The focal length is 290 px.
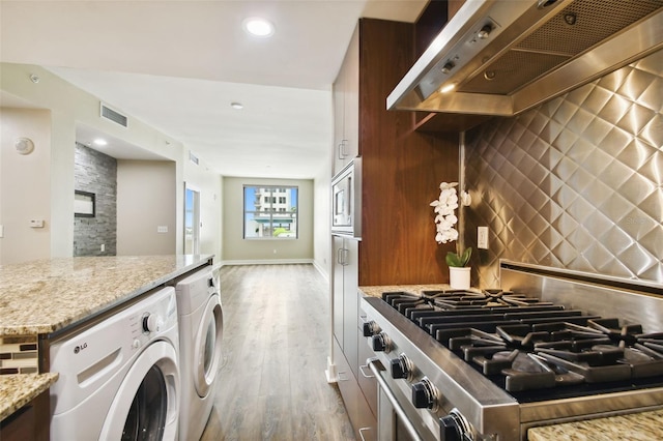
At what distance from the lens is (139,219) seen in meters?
4.84

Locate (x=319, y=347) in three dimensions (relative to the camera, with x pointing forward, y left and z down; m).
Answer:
(2.89, 0.12, 1.27)

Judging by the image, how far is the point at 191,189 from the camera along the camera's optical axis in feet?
18.5

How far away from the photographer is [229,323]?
354cm

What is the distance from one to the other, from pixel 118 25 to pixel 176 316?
1670 mm

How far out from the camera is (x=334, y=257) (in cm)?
224

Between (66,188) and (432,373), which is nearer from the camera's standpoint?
(432,373)

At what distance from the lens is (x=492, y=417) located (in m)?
0.50

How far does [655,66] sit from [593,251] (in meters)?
0.59

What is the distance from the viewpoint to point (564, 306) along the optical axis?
1100mm

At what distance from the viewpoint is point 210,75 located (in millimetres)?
2199

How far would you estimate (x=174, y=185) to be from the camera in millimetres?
4926

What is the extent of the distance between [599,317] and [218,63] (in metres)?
2.45

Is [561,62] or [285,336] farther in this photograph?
[285,336]

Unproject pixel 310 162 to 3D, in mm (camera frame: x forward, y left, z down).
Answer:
(6289, 463, -1276)

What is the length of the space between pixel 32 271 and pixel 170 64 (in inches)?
60.5

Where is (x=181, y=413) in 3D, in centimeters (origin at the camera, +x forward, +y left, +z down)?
(136, 70, 91)

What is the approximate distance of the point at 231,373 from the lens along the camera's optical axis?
94.5 inches

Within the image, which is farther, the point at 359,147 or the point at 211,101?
the point at 211,101

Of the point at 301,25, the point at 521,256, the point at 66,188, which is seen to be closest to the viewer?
the point at 521,256

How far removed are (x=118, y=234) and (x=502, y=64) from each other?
5.63 meters

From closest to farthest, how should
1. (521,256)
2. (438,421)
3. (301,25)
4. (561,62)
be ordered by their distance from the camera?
(438,421) → (561,62) → (521,256) → (301,25)

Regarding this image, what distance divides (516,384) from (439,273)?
3.81 ft
